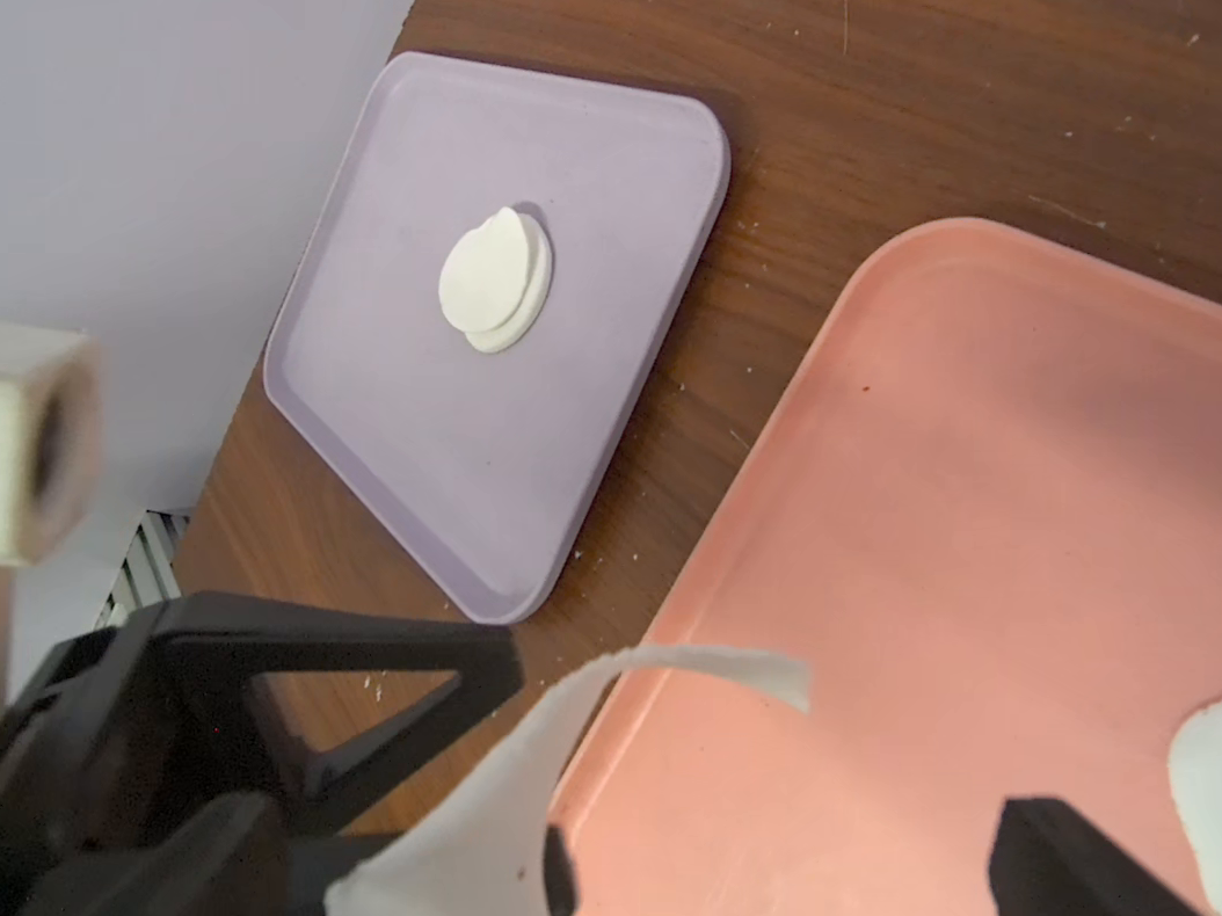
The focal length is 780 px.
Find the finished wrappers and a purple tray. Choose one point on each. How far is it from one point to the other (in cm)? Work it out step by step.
Finished wrappers: at (492, 280), depth: about 38.6 cm
Purple tray: at (416, 442), depth: about 40.6 cm
Offset across the image: about 8.7 cm
Depth offset = 40.6 - 38.6 = 2.0 cm
Total distance = sqrt(offset across the image^2 + depth offset^2) = sqrt(8.7^2 + 2.0^2) = 8.9 cm
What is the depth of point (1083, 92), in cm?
24.0
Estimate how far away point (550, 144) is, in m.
0.397
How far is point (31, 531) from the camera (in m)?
0.113
